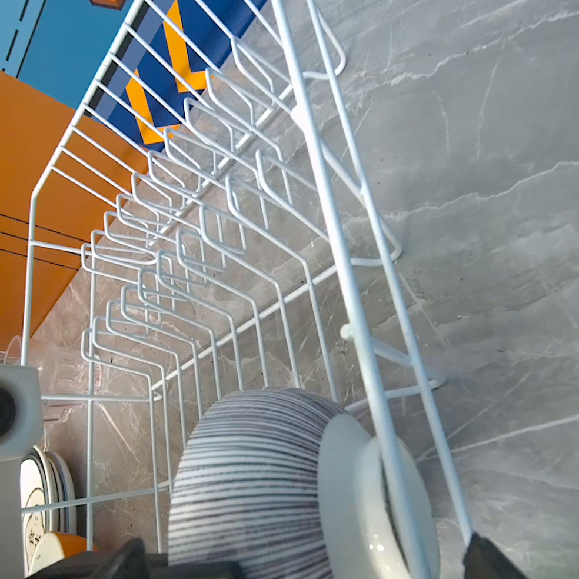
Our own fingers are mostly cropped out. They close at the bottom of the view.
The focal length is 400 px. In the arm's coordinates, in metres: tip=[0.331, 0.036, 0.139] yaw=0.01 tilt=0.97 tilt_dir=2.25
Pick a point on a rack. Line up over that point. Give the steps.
Rack: at (238, 189)
Where the gripper would land: (484, 494)
Offset right in the image ≈ -0.189 m
Offset up in the image ≈ 0.229 m
Image right, in the arm's axes = (cos(yaw), sin(yaw)) = (cos(0.01), sin(0.01)) = (1.000, 0.010)
Image up, in the arm's axes = (-sin(yaw), cos(yaw)) = (-0.010, 1.000)
Move = offset right * image right + offset up * image up = -0.189 * (1.000, 0.010) + 0.229 * (-0.010, 1.000) = (-0.191, 0.227) m
Goal = tip + move = (0.331, 0.036) + (-0.191, 0.227) = (0.140, 0.263) m
Distance to move = sqrt((-0.191)^2 + 0.227^2) = 0.297 m
Lined up before the move (within 0.02 m)? 0.297 >= 0.02, so no
